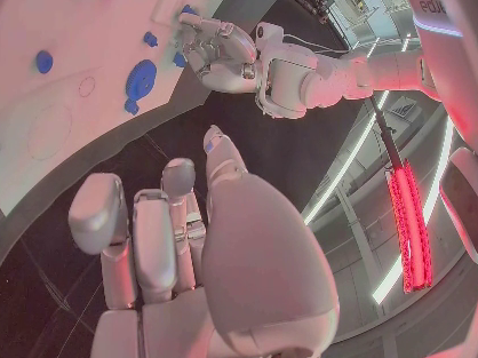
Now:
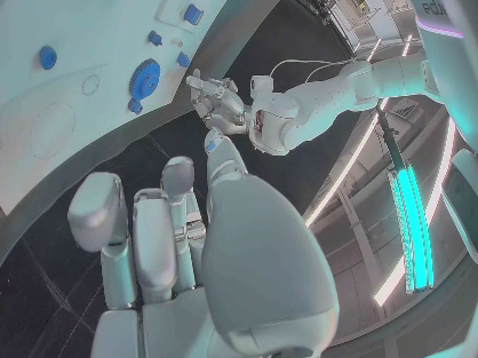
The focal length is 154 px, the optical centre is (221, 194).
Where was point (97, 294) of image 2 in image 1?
[96, 294]
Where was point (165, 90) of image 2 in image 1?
[161, 91]
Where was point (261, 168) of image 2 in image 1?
[260, 168]
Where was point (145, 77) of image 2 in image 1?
[141, 77]
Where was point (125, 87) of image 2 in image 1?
[121, 88]
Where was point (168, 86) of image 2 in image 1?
[165, 86]
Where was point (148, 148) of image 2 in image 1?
[145, 147]
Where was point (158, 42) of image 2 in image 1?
[153, 43]
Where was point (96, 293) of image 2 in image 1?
[95, 292]
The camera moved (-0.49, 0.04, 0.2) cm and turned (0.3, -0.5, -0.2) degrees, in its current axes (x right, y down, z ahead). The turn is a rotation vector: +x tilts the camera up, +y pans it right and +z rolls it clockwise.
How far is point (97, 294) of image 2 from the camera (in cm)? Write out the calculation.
In image 1: (96, 294)
Lens distortion: too large to triangulate
Depth: about 48.3 cm
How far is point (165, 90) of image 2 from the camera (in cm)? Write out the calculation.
In image 1: (161, 91)
Lens distortion: too large to triangulate
Depth: about 31.4 cm
